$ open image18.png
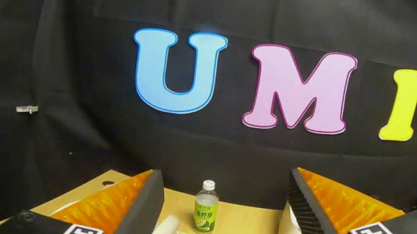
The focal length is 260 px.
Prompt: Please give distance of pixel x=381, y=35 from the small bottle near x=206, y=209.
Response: 31.6 in.

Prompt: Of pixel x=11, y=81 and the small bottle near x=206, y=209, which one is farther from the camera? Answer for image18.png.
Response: Pixel x=11, y=81.

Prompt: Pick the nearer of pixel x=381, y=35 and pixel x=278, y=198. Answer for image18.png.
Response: Pixel x=381, y=35.

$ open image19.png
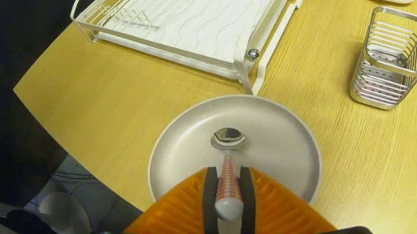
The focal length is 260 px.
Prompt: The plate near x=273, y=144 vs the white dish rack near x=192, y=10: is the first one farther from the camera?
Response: Nope.

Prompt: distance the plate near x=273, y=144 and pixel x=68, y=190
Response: 55.7 in.

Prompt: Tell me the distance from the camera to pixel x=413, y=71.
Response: 7.3 in.

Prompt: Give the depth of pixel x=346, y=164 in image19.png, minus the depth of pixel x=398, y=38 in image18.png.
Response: -15.6 in.

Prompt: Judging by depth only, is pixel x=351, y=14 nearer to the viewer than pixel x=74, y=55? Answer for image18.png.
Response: Yep.

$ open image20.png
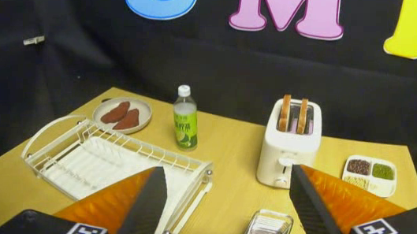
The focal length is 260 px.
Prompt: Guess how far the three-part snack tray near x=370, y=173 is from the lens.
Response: 21.7 in.

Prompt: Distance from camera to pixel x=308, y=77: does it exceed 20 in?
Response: Yep.

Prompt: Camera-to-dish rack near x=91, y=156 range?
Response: 25.8 in.

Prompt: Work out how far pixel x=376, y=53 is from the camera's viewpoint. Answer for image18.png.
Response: 27.2 in.

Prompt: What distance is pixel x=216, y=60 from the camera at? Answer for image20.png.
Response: 32.7 in.

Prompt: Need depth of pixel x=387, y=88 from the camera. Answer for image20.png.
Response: 27.8 in.

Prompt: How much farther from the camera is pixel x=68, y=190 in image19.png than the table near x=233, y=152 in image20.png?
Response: 22.6 in.

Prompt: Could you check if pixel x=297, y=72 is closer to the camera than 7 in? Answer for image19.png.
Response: Nope.

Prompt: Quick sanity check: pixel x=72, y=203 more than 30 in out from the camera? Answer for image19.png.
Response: Yep.

